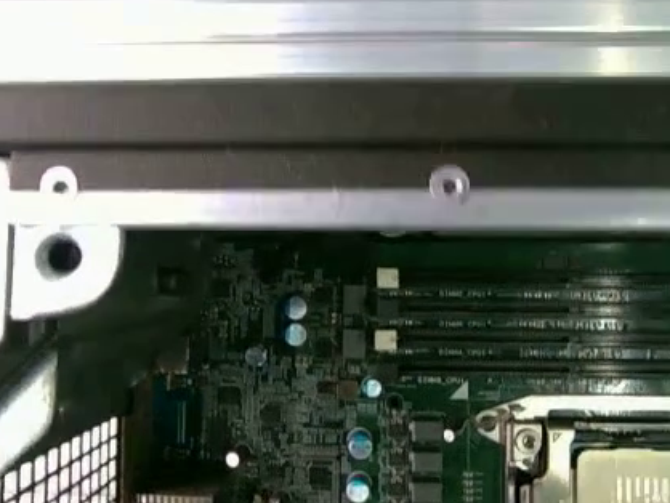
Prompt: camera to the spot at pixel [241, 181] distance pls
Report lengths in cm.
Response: 8.0

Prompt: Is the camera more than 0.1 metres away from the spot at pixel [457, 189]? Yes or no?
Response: No.

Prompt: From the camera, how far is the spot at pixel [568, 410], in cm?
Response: 21.9

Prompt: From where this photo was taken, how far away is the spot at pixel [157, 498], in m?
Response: 0.197

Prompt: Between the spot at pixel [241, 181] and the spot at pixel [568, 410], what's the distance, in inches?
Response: 7.0

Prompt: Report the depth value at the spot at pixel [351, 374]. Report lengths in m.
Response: 0.224

